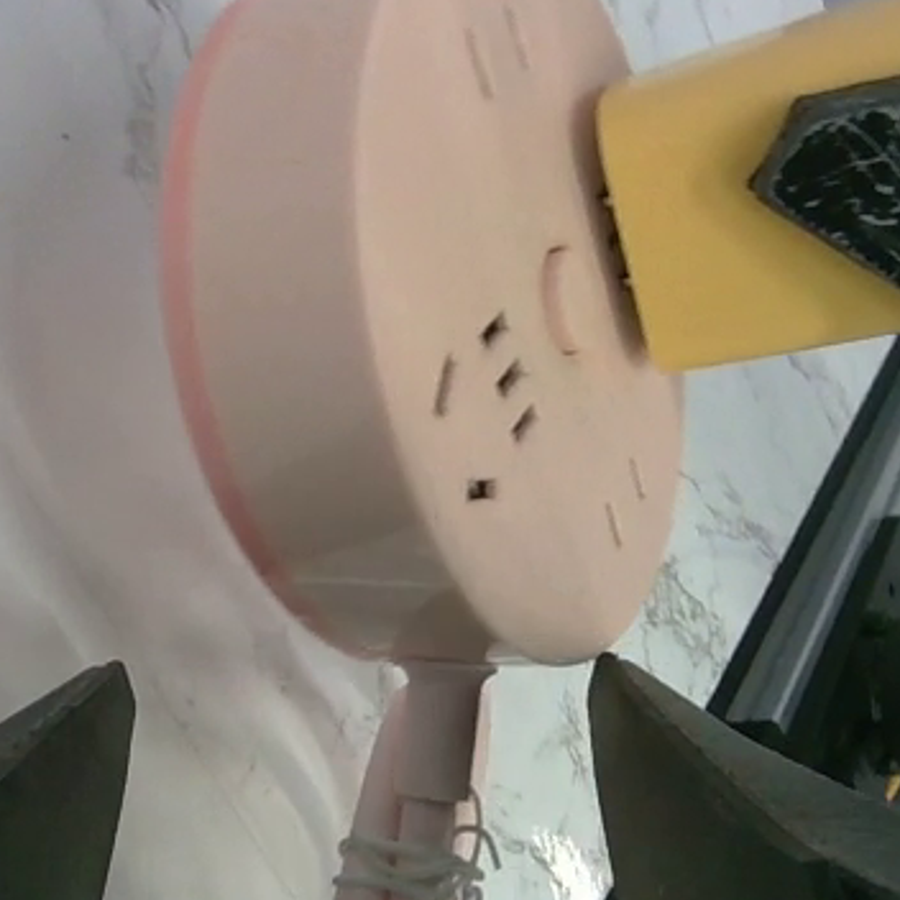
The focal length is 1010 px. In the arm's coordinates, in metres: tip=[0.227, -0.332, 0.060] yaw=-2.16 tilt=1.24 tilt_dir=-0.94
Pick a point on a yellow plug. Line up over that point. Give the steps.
Yellow plug: pixel (729, 279)
Spot straight below the gripper: (356, 688)
Error right in the image ≈ 0.019 m
Error up in the image ≈ 0.052 m
Image right, in the arm's axes = (cos(yaw), sin(yaw)) = (cos(-2.16), sin(-2.16)) = (-0.556, -0.831)
Image up, in the arm's axes = (-sin(yaw), cos(yaw)) = (0.831, -0.556)
Move = error right * image right + error up * image up = 0.019 * (-0.556, -0.831) + 0.052 * (0.831, -0.556) = (0.033, -0.045) m
Goal = tip + move = (0.227, -0.332) + (0.033, -0.045) = (0.260, -0.377) m
Length of the move = sqrt(0.033^2 + (-0.045)^2) = 0.056 m
Lined up to begin with (within 0.02 m)? 0.056 >= 0.02, so no
